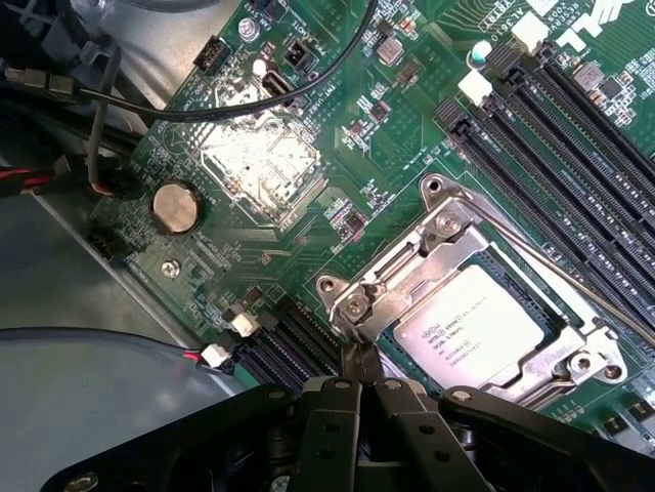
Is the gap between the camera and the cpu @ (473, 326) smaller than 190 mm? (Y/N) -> Y
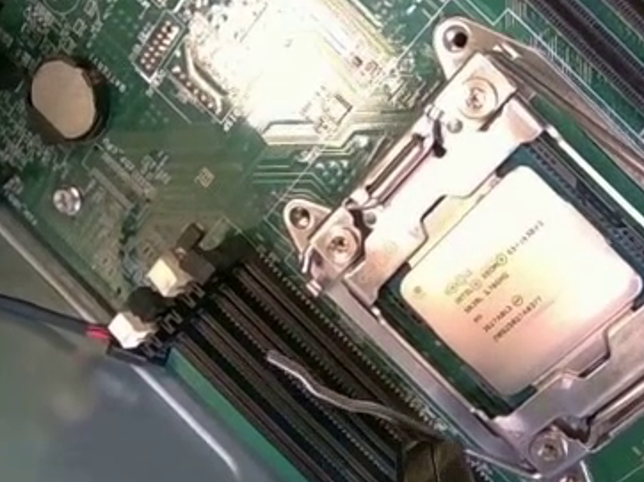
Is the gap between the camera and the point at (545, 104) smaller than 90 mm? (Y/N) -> N
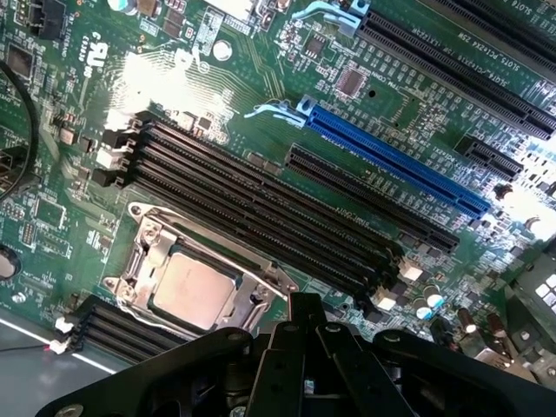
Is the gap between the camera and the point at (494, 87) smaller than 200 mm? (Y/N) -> Y
